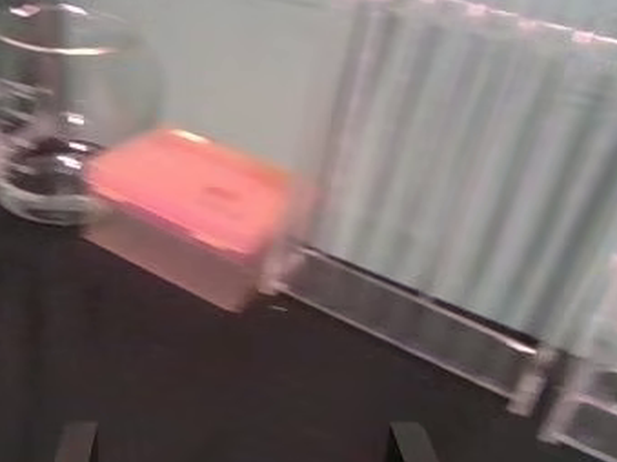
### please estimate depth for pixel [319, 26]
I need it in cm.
42.1 centimeters

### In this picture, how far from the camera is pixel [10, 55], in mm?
382 millimeters

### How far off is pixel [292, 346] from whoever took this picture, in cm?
39.2 centimeters

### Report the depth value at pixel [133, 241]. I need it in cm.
41.8 centimeters

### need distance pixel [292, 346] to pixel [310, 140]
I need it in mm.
133 millimeters

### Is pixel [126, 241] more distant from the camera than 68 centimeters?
no

